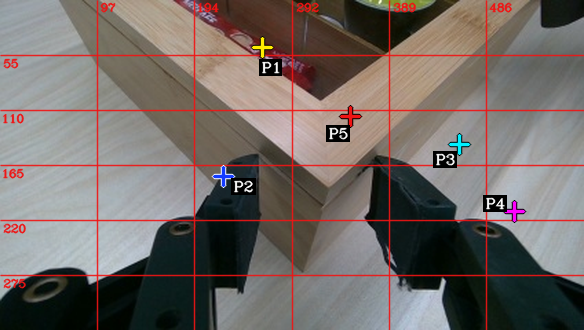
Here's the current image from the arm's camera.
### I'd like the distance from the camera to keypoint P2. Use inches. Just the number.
3.2

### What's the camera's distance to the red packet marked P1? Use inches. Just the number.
6.9

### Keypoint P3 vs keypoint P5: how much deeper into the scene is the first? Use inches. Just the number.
4.3

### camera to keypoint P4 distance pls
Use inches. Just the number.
7.0

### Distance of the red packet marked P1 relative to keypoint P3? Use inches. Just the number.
5.8

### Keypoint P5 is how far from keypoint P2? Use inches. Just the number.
1.8

